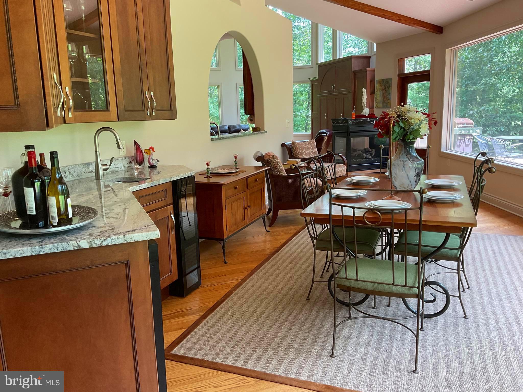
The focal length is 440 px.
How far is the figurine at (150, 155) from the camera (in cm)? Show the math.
Endpoints: (150, 146), (156, 167)
Actual size ~ 19.1 cm
Apparent size = sqrt((156 - 150)**2 + (167 - 146)**2) = 22 px
Distance from the camera = focal length * actual size / apparent size = 440 * 19.1 / 22 = 382.0 cm
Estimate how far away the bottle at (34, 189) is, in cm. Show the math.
Endpoints: (29, 150), (39, 228)
Actual size ~ 30.5 cm
Apparent size = sqrt((39 - 29)**2 + (228 - 150)**2) = 79 px
Distance from the camera = focal length * actual size / apparent size = 440 * 30.5 / 79 = 169.9 cm
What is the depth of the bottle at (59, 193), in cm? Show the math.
Endpoints: (53, 151), (62, 226)
Actual size ~ 30.5 cm
Apparent size = sqrt((62 - 53)**2 + (226 - 151)**2) = 76 px
Distance from the camera = focal length * actual size / apparent size = 440 * 30.5 / 76 = 176.6 cm
